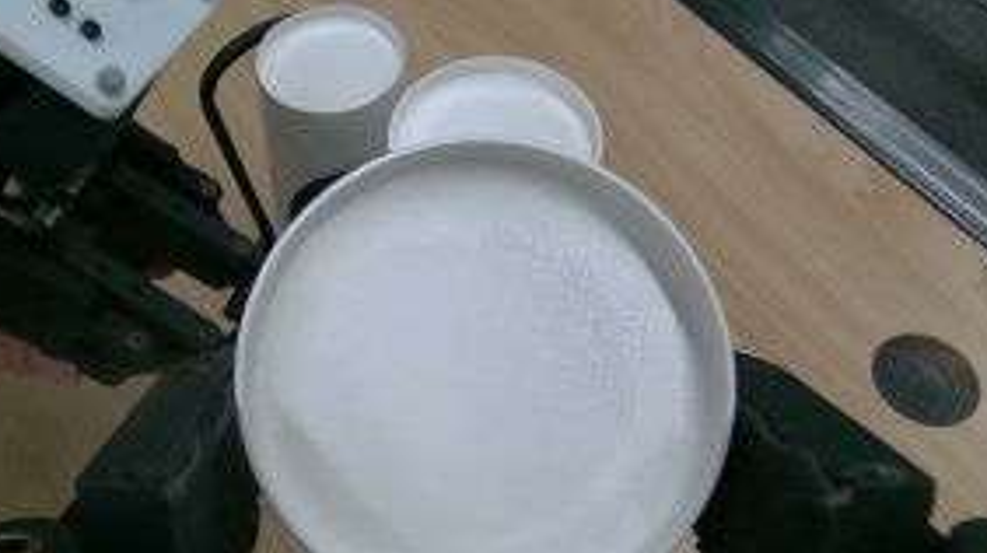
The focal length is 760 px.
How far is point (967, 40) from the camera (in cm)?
129.8
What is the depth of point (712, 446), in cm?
8.3
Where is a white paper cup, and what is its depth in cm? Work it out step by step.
Location: (495, 99)
Edge pixels: (402, 99), (598, 113)
Span in pixels = sqrt((598 - 402)^2 + (113 - 99)^2) = 196 px
Real span ≈ 5.9 cm
Depth = focal length * real span / span in pixels = 760 * 5.9 / 196 = 22.9 cm
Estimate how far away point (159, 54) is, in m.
0.17
